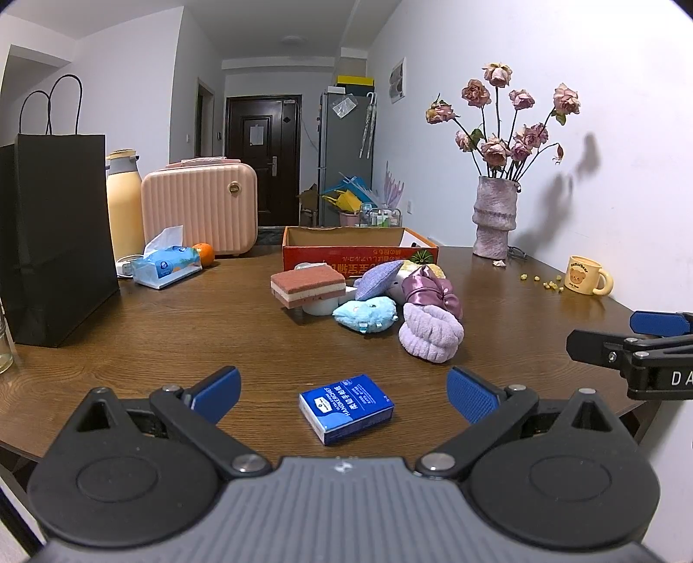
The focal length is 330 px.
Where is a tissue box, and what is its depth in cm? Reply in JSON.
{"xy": [167, 266], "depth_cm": 58.7}
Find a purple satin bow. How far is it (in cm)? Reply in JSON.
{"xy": [431, 292], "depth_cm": 45.6}
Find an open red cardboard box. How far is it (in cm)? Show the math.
Pixel: (360, 256)
Opposite edges: (281, 253), (438, 253)
Size in pixels = 438 − 281 = 157 px
True size ≈ 33.2 cm
Distance = focal length × true size ÷ size in pixels = 330 × 33.2 ÷ 157 = 69.8 cm
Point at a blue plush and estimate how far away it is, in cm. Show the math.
Pixel: (366, 314)
Opposite edges: (335, 320), (397, 312)
Size in pixels = √((397 − 335)² + (320 − 312)²) = 63 px
True size ≈ 9.0 cm
Distance = focal length × true size ÷ size in pixels = 330 × 9.0 ÷ 63 = 47.1 cm
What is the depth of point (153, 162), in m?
2.46
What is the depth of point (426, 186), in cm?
192.2
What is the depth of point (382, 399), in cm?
29.2
